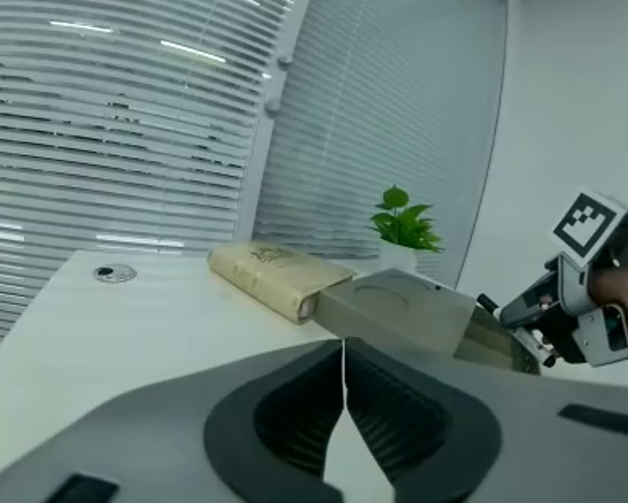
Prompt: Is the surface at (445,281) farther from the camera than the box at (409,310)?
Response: Yes

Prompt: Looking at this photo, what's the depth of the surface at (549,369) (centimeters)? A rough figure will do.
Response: It's roughly 25 centimeters from the lens.

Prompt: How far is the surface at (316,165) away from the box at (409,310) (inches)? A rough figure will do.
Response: Straight line: 16 inches.

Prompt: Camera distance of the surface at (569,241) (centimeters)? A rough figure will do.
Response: Its depth is about 16 centimeters.

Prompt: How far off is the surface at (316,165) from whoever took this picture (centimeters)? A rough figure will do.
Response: 57 centimeters, roughly.

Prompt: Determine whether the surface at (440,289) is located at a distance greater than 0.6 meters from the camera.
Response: No

